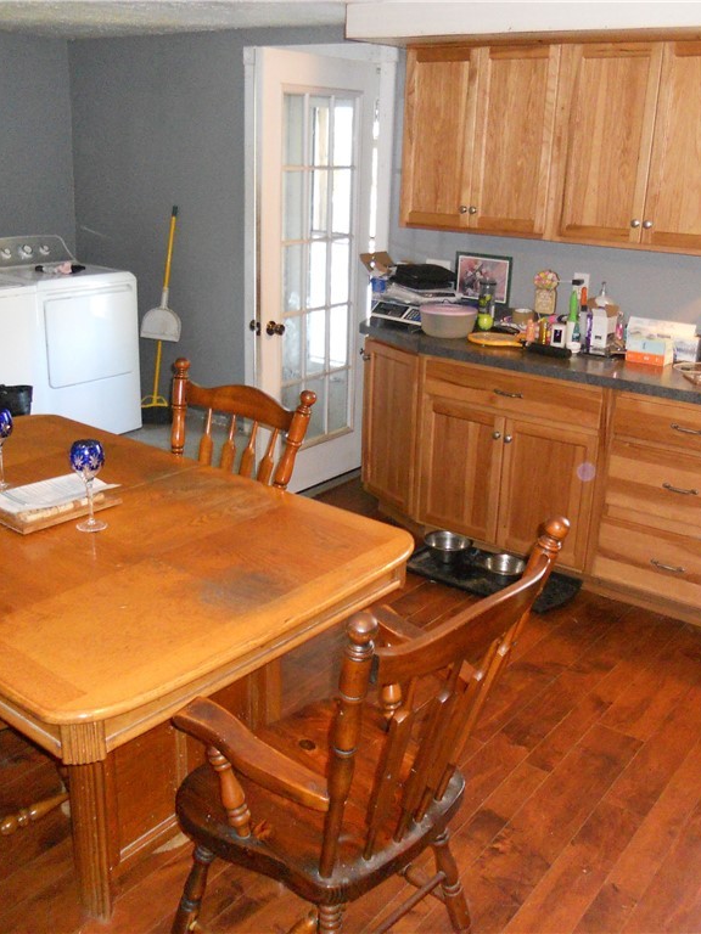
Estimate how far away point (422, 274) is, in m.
4.506
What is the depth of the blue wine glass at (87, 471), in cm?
245.6
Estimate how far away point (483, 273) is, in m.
4.554
